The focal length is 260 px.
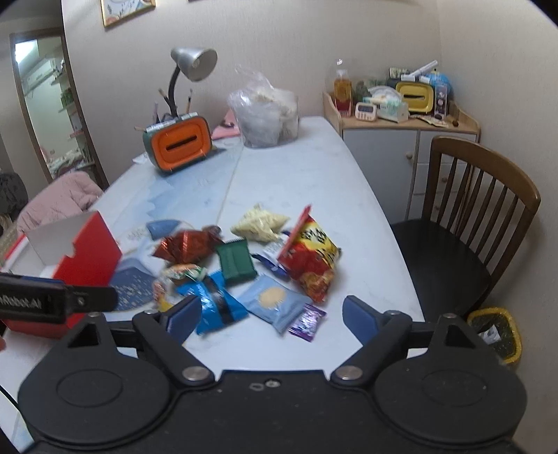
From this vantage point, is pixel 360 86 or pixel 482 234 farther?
pixel 360 86

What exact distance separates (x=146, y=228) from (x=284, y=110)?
0.513 m

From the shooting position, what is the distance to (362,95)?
0.843 meters

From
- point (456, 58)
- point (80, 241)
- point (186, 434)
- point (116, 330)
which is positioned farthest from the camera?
point (456, 58)

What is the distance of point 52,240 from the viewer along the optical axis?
16.34 inches

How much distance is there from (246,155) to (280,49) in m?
0.577

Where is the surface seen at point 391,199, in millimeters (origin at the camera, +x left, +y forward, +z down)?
(-459, 939, -151)

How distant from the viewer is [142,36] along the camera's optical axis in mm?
803

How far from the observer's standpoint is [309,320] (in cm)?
28.7

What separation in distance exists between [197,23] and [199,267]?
1.081 m

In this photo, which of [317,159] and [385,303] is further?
[317,159]

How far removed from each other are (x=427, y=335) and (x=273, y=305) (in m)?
0.232

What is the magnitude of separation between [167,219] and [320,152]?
43.6 centimetres

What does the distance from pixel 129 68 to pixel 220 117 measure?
21.53 inches

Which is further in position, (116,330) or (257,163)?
(257,163)

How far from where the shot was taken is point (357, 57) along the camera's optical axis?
0.874 m

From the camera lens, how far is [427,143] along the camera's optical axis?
0.777m

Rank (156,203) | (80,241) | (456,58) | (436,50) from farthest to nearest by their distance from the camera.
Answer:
1. (436,50)
2. (456,58)
3. (156,203)
4. (80,241)

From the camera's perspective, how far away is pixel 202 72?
0.759 metres

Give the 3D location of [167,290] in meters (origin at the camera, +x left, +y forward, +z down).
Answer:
(0.161, 0.365, 0.079)

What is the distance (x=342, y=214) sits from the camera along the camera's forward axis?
0.449 meters

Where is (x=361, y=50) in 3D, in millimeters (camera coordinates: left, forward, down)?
(-374, 852, -804)

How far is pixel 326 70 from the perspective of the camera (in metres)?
0.927
